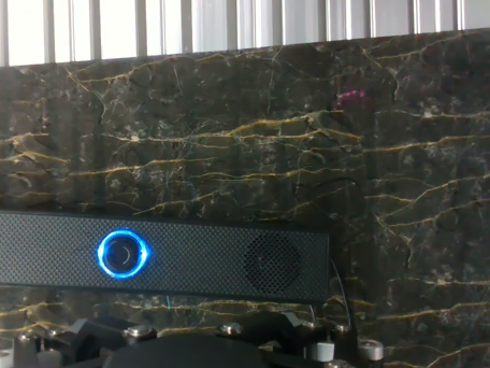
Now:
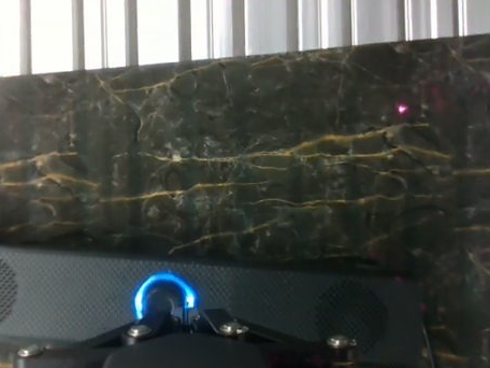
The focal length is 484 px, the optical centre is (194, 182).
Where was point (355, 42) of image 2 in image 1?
[284, 42]
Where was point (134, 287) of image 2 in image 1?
[97, 241]
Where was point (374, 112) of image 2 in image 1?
[299, 100]
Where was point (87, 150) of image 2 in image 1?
[58, 131]
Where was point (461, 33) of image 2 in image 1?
[371, 35]
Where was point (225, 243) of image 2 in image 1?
[176, 210]
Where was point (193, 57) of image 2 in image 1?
[149, 53]
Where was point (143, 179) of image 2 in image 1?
[106, 156]
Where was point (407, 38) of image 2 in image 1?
[327, 39]
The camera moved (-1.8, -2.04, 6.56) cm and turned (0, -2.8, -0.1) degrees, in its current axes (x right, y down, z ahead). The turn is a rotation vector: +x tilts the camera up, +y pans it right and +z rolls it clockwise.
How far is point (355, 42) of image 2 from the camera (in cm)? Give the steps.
Match in image 1: (284, 42)
Lens distortion: small
Corrected for the turn = (284, 42) rotated by (0, 2.8, 0.1) degrees = (309, 41)
Parallax in x = 309 - 355 = -46 px
Pixels from centre = 309 - 194 = 115 px
Depth = (focal length * move right - pixels from centre * move ahead) / parallax = (484 * (-1.8) - 115 * 6.56) / (-46) = (-871.2 - 754.4) / (-46) = -1625.6 / (-46) = 35.3 cm
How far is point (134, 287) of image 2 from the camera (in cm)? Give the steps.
Match in image 1: (97, 241)
Lens distortion: small
Corrected for the turn = (97, 241) rotated by (0, 2.8, 0.1) degrees = (121, 240)
Parallax in y = 240 - 287 = -47 px
Pixels from centre = 240 - 182 = 58 px
Depth = (focal length * move down - pixels from centre * move ahead) / parallax = (484 * (-2.04) - 58 * 6.56) / (-47) = (-987.36 - 380.48) / (-47) = -1367.84 / (-47) = 29.1 cm
